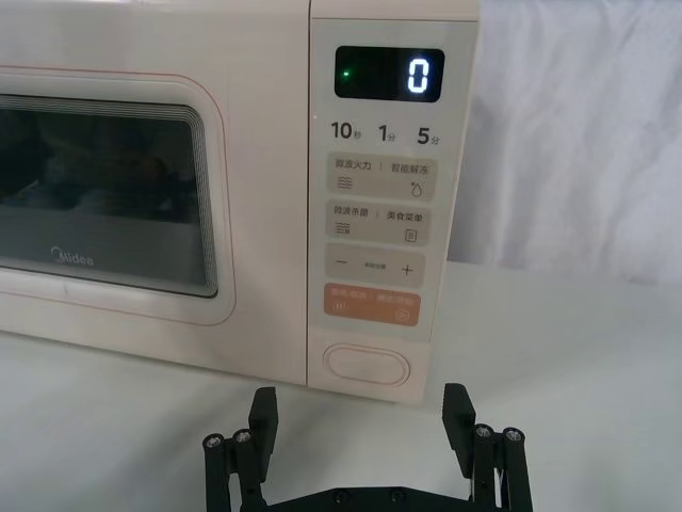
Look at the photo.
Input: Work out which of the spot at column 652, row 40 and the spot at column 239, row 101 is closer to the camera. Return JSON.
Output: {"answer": "spot at column 239, row 101"}
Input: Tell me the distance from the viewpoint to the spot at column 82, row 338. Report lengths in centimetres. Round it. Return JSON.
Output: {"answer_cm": 33}
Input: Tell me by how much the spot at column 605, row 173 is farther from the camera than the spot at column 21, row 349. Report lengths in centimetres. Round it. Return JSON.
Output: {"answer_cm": 19}
